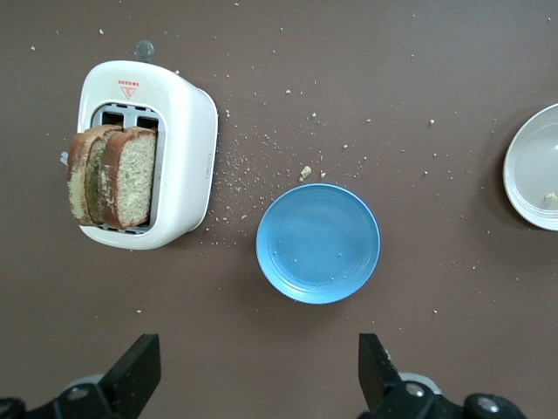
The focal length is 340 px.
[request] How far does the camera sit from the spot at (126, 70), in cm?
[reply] approx. 37.8 cm
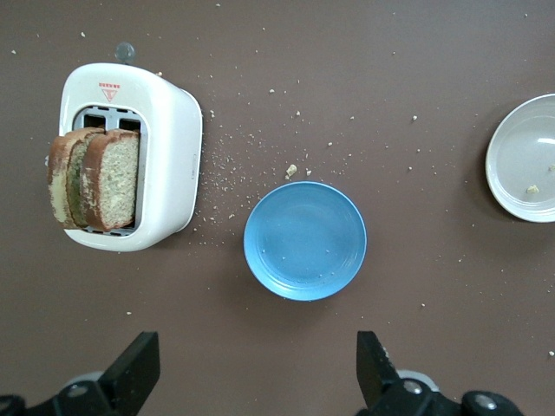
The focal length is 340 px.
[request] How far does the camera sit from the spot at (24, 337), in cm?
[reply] approx. 60.2 cm
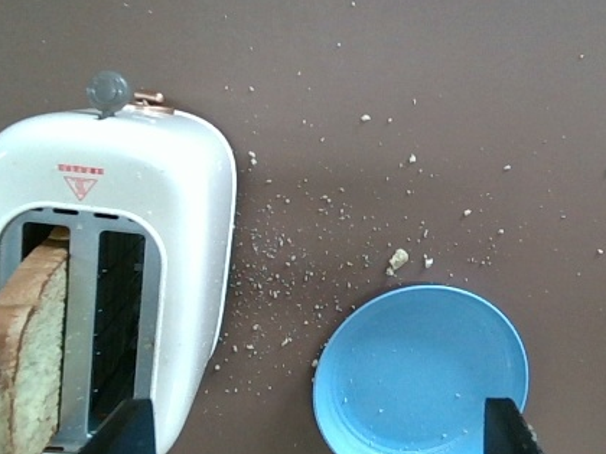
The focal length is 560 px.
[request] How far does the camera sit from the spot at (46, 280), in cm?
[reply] approx. 30.3 cm
